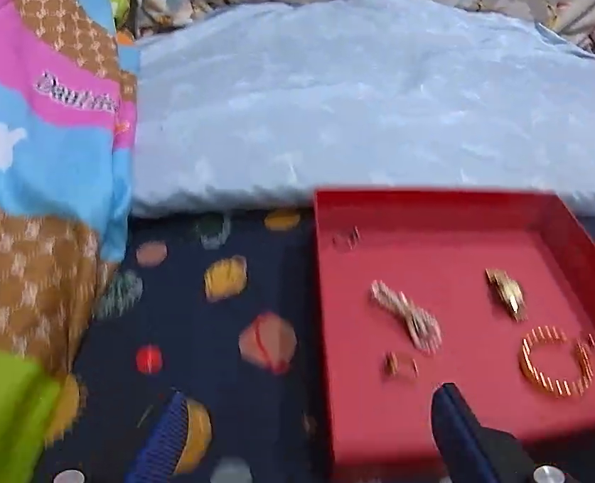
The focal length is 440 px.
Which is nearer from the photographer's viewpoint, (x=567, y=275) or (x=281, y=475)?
(x=281, y=475)

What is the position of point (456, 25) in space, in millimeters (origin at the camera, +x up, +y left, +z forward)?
(541, -386, 935)

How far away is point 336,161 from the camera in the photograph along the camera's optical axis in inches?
17.20

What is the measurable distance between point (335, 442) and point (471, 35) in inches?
39.54

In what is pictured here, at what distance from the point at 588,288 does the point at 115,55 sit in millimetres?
650

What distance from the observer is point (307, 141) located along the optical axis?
0.467 m

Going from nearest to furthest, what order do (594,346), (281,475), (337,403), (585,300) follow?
(281,475), (337,403), (594,346), (585,300)

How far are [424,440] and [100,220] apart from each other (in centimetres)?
30.4

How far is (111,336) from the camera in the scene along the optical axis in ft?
1.049

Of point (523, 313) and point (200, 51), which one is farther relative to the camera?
point (200, 51)

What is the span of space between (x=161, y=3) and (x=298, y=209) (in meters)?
0.887

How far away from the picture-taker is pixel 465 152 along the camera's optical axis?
462mm

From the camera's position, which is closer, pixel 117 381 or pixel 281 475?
pixel 281 475

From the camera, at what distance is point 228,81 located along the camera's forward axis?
62.1cm

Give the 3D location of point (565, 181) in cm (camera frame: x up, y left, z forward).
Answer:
(7.3, -30.1, 42.5)

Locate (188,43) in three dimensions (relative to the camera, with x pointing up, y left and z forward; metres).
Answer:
(0.398, 0.217, 0.795)

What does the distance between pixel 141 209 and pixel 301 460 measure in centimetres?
28.0

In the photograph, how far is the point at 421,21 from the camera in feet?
3.056

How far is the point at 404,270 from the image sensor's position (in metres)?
0.364

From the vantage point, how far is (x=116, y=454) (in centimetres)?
8.2

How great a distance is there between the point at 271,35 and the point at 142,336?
73.3 centimetres

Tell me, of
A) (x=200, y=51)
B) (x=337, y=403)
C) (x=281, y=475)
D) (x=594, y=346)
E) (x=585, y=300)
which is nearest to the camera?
(x=281, y=475)

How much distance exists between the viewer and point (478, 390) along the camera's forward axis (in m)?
0.270
